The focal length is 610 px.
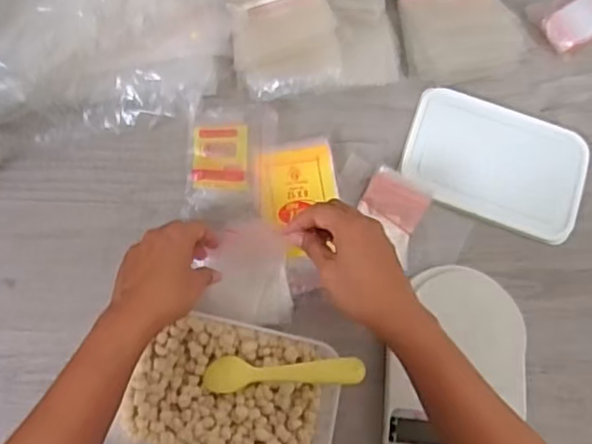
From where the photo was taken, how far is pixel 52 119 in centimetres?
60.8

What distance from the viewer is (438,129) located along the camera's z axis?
66.5 centimetres

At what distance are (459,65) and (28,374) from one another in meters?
0.540

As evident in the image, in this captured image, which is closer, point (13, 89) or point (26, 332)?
point (13, 89)

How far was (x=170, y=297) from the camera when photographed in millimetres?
477

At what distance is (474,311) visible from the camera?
0.615 m

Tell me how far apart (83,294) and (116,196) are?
105mm

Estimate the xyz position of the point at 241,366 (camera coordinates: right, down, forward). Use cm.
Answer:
(-5.3, 13.0, 56.7)

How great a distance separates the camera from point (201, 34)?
0.615m

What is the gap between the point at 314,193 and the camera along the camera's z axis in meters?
0.629

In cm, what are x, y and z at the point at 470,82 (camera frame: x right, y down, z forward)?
(18.4, -15.2, 66.6)

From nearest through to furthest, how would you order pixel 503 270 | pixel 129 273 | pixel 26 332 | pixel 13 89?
pixel 129 273 < pixel 13 89 < pixel 26 332 < pixel 503 270

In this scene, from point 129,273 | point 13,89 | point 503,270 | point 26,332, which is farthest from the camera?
point 503,270

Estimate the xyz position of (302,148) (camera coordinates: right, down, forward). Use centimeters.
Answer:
(0.4, -7.9, 63.7)

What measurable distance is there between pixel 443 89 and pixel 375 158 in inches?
4.16

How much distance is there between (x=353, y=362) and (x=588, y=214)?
32.1cm

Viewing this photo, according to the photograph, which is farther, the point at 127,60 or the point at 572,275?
the point at 572,275

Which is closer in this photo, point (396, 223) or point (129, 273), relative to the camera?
point (129, 273)

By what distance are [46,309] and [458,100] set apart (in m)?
0.484

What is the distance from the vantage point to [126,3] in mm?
559

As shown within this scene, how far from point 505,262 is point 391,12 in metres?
0.292

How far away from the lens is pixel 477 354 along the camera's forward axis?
0.616 metres

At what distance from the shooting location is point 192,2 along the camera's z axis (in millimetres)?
603
